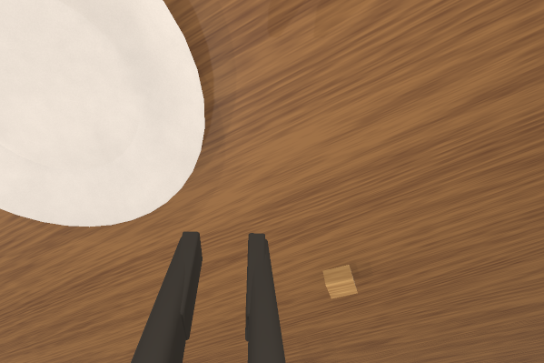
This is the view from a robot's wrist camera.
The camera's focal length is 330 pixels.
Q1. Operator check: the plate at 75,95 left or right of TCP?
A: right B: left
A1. B

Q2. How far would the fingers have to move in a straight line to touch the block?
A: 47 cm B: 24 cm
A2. B

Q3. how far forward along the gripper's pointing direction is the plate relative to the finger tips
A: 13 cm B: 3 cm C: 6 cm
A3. A

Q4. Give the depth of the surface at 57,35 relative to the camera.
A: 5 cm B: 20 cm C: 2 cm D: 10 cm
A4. B

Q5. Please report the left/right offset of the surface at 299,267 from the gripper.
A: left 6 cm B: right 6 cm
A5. B

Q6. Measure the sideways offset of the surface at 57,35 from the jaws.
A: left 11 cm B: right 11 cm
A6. A

